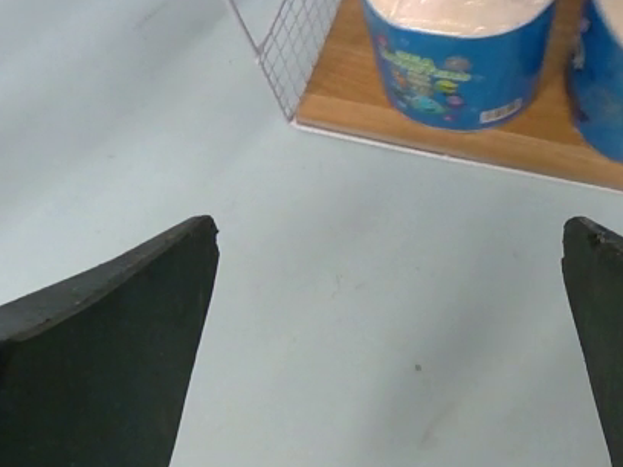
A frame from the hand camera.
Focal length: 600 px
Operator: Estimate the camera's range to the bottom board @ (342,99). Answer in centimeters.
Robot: 39.9
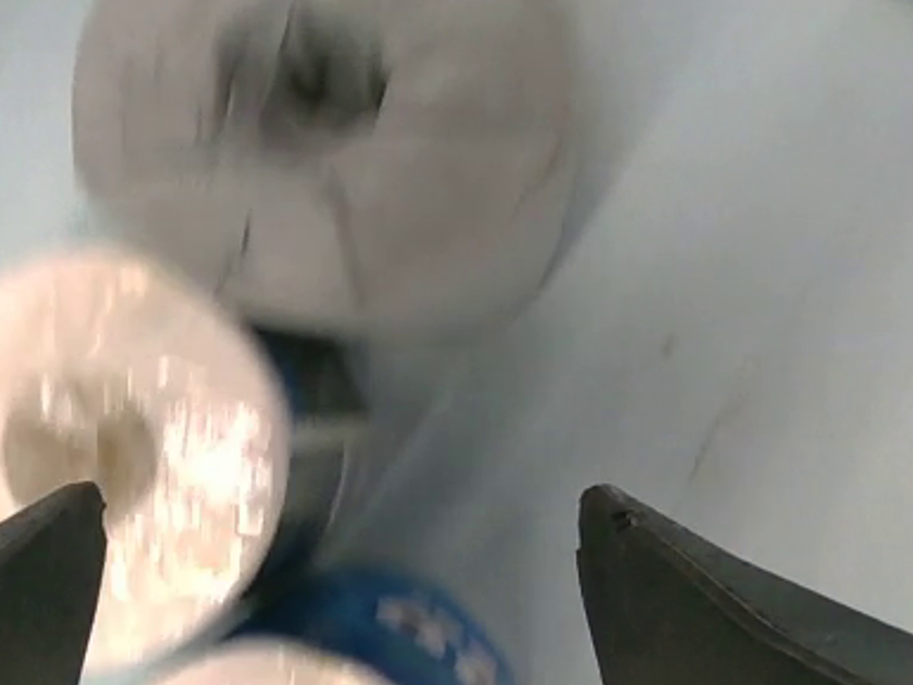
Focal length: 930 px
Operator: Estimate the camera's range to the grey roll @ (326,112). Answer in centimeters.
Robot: 20.3
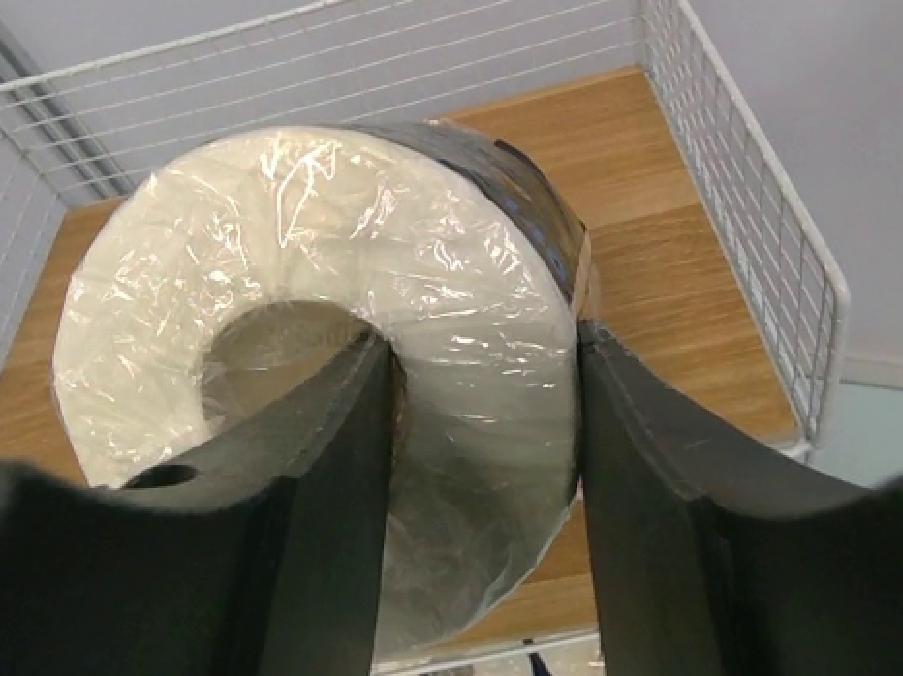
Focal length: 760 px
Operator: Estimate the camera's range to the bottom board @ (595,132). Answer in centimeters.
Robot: 32.4
